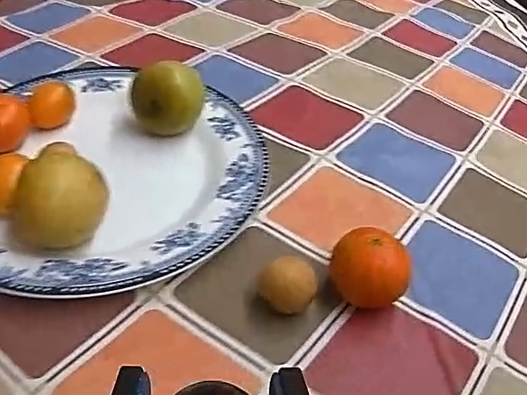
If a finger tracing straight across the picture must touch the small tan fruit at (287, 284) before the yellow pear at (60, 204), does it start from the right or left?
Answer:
Right.
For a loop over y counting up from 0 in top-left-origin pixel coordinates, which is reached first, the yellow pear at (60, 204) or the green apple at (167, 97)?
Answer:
The green apple.
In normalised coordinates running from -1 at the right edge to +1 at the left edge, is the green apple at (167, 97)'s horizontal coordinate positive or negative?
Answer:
Positive.
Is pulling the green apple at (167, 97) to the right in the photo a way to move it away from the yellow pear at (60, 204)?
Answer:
Yes.
